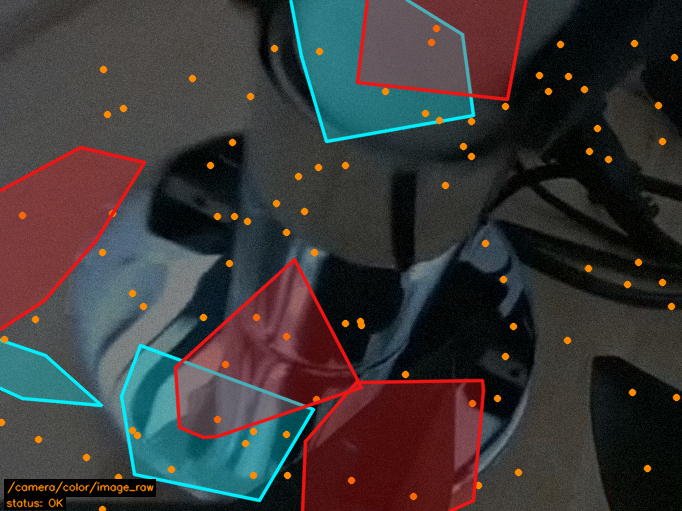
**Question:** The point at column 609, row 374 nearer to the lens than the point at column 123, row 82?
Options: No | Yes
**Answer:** Yes

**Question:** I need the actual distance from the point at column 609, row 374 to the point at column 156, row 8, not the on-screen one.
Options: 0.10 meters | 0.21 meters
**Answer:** 0.21 meters

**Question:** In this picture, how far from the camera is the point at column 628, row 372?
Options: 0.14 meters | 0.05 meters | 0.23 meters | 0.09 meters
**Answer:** 0.09 meters

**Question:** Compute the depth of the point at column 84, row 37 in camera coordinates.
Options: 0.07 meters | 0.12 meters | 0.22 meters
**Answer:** 0.22 meters

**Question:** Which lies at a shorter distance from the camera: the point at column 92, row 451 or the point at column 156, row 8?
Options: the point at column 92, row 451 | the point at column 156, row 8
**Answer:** the point at column 92, row 451

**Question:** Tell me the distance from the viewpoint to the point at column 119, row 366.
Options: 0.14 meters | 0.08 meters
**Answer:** 0.14 meters

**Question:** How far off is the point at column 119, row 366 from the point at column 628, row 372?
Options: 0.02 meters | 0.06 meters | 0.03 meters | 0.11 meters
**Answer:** 0.11 meters

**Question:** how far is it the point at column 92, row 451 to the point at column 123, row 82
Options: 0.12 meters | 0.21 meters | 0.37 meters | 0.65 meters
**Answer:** 0.12 meters

